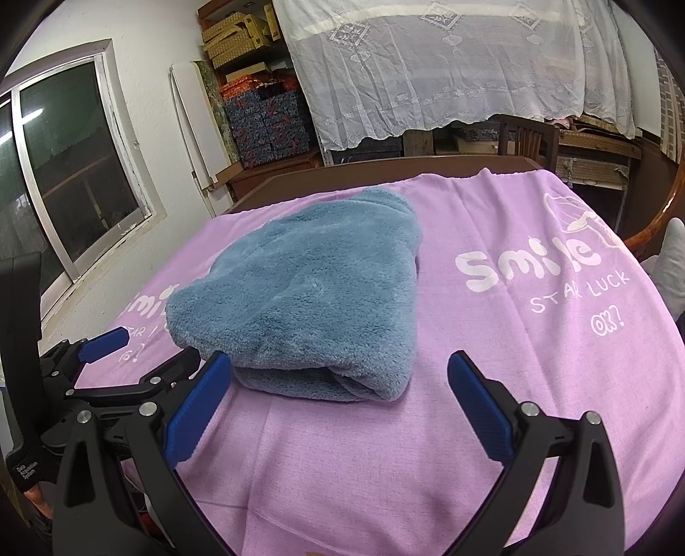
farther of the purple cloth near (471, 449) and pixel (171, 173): pixel (171, 173)
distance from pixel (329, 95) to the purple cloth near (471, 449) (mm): 1346
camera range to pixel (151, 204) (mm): 1110
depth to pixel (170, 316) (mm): 175
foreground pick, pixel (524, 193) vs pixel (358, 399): pixel (358, 399)
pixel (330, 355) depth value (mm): 148
